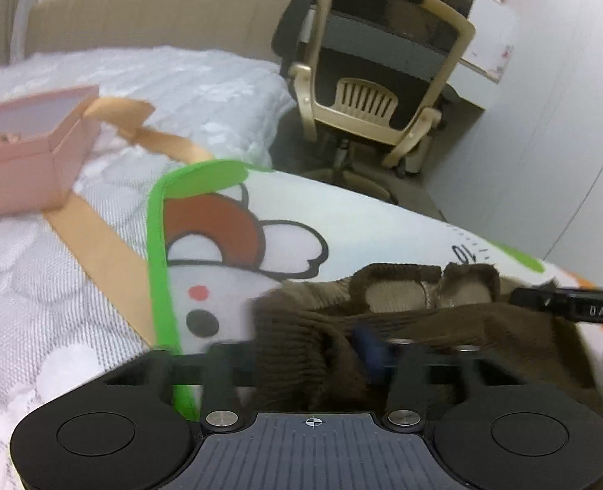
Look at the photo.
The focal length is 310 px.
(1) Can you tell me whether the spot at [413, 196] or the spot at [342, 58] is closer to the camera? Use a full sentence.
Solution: In this photo, of the spot at [413, 196] and the spot at [342, 58], the one closer to the camera is the spot at [342, 58].
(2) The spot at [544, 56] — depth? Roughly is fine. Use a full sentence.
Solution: From the lens, the spot at [544, 56] is about 79 centimetres away.
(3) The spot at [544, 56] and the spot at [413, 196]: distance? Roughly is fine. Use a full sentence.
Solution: The straight-line distance between the spot at [544, 56] and the spot at [413, 196] is 104 centimetres.
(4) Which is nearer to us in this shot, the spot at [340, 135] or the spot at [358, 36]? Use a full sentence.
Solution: Measured from the camera, the closer of the spot at [340, 135] and the spot at [358, 36] is the spot at [358, 36].
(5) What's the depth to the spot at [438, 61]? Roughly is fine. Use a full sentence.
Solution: Relative to the camera, the spot at [438, 61] sits at a depth of 75 centimetres.
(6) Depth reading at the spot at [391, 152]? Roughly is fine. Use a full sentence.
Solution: The distance from the camera to the spot at [391, 152] is 89 centimetres.
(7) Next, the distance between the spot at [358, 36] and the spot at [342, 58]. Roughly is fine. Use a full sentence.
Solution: distance from the spot at [358, 36] to the spot at [342, 58] is roughly 9 centimetres
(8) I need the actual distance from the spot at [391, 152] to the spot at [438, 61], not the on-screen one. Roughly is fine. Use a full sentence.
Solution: The estimated distance from the spot at [438, 61] to the spot at [391, 152] is 33 centimetres.
